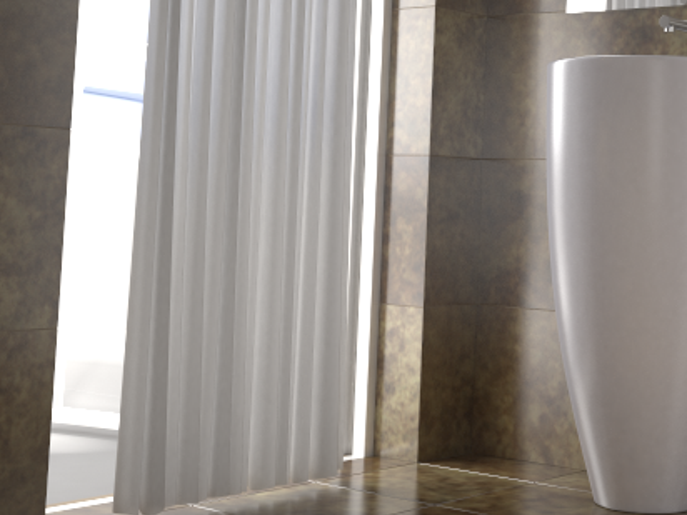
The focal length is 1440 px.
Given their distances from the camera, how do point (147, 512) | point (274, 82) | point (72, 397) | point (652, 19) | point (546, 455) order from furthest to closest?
point (72, 397) > point (546, 455) > point (652, 19) > point (274, 82) > point (147, 512)

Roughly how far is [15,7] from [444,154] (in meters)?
1.20

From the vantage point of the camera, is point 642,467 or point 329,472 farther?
point 329,472

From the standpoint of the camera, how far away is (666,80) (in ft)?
8.99

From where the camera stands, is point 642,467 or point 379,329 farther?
point 379,329

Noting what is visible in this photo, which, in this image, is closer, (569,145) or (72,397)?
(569,145)

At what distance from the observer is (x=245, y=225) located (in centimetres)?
295

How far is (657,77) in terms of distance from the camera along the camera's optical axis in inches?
108

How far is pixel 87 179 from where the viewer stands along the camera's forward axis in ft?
13.2

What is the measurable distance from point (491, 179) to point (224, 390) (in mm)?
966

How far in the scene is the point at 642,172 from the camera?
2761 millimetres

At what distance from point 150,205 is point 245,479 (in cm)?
60

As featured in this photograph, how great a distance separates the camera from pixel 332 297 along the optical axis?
10.2 feet

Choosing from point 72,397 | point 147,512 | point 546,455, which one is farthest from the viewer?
point 72,397

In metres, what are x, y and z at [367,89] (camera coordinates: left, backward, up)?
(-0.06, -3.54, 0.41)

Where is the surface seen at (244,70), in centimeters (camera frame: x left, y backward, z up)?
(20, -294, 38)

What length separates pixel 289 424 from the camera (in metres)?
3.09

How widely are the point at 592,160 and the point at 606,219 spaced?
12cm

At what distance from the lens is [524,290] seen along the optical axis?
3482 millimetres

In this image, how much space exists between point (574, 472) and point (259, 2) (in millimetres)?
1286

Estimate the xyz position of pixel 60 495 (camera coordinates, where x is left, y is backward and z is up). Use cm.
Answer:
(57, -320, -48)

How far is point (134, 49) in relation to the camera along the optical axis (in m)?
3.93

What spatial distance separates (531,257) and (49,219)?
125 cm
